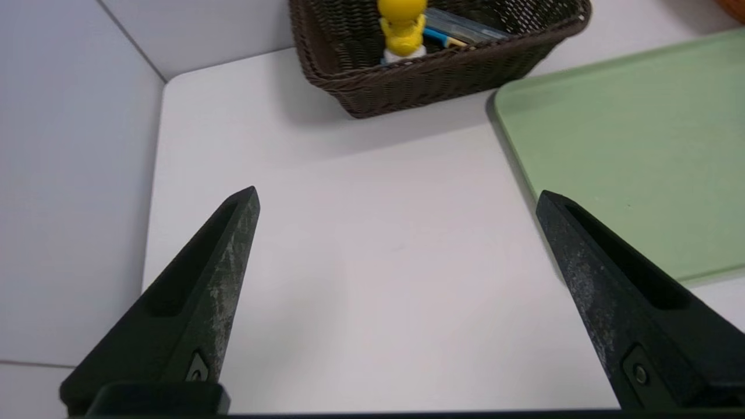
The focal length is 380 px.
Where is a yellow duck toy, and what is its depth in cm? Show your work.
Pixel: (412, 22)
Opposite edges: (383, 31), (423, 31)
Size in pixels = 423 - 383 = 40 px
Actual size ≈ 4.7 cm
Depth = focal length × actual size / size in pixels = 380 × 4.7 / 40 = 44.6 cm
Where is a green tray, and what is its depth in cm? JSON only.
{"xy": [624, 125], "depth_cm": 41.1}
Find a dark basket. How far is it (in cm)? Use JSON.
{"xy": [340, 41], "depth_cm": 51.2}
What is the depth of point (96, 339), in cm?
35.0
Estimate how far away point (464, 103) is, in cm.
45.7
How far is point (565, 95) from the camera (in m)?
0.439
